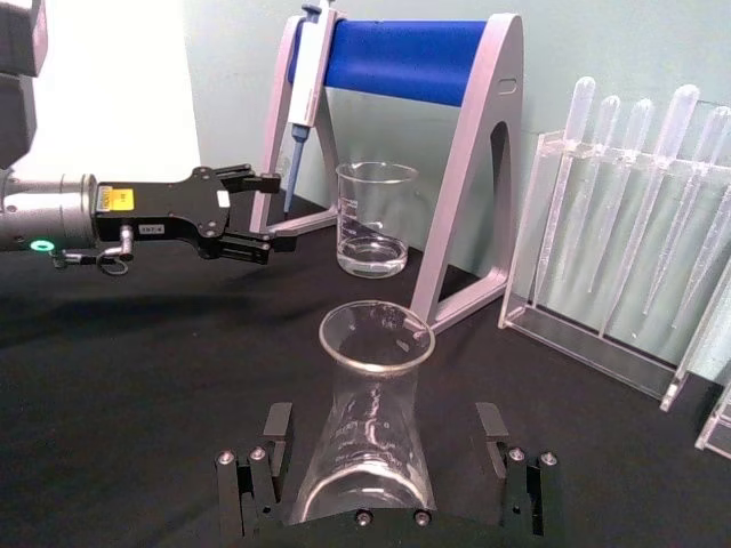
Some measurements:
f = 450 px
The photo places the spot at pixel (300,531) at a depth of 10.2 centimeters.
The distance from the spot at pixel (690,422) to the spot at pixel (575,295) is 15.4 centimeters.
Measured from the camera, the spot at pixel (575,295) is 45.8 centimeters away.
Comparing how far the spot at pixel (690,422) and the spot at pixel (74,96) are from the camera, the nearer is the spot at pixel (690,422).
In camera coordinates, the spot at pixel (38,419) has a depth of 31.5 centimeters.
The scene depth at the spot at pixel (657,478) is 29.3 centimeters.
